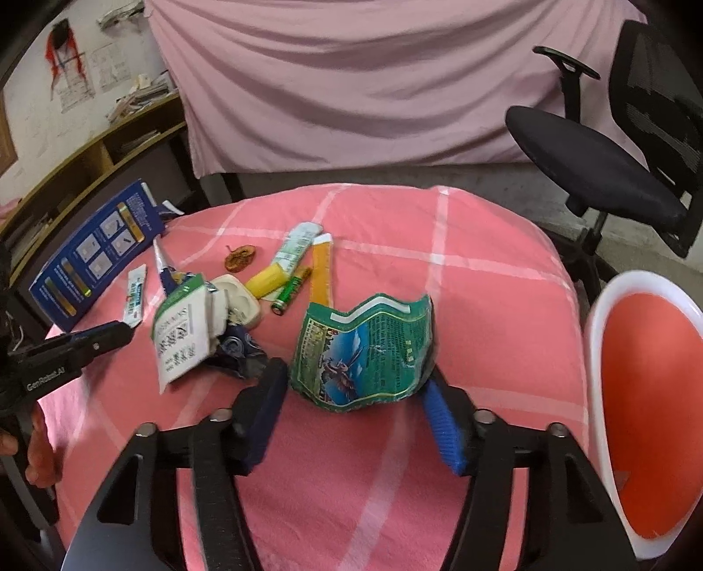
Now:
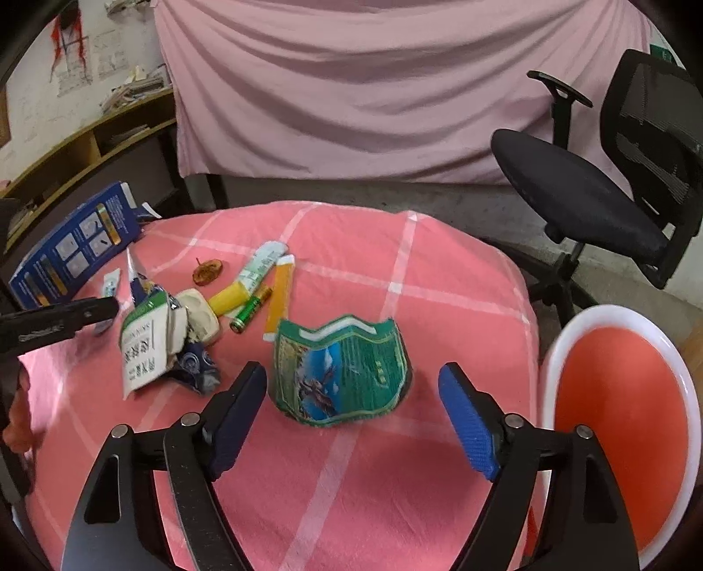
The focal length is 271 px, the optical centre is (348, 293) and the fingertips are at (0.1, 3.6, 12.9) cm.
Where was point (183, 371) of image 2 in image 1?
[226, 355]
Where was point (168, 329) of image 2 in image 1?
[207, 311]
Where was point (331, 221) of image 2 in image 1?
[364, 199]
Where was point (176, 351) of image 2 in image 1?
[218, 334]
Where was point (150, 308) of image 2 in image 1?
[186, 293]
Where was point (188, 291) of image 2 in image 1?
[222, 278]
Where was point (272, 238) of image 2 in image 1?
[304, 219]
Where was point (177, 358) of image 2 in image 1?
[219, 342]
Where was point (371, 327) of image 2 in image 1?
[403, 304]
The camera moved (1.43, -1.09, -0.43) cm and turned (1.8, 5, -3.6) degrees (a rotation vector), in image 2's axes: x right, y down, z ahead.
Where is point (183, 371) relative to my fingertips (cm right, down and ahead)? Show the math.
Same point in image 1: (226, 355)
Lens distortion: too large to triangulate
Depth by eye ≈ 12.0 cm
Right of the camera ≈ -8.8 cm
Down from the camera ≈ 4.1 cm
From the fingertips = (right, down, depth) - fingertips = (-8.8, 4.1, 12.0) - (0.1, 3.6, 12.9) = (-8.9, 0.5, -0.9) cm
Between the fingers? no
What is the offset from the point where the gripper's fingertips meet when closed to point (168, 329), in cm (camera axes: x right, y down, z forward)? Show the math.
Same point in image 1: (207, 311)
Lens distortion: too large to triangulate
Depth by eye ≈ 11.5 cm
Right of the camera ≈ -9.2 cm
Down from the camera ≈ 1.8 cm
From the fingertips = (right, down, depth) - fingertips = (-9.2, 1.8, 11.5) - (0.1, 3.6, 12.9) = (-9.3, -1.8, -1.4) cm
Between the fingers? no
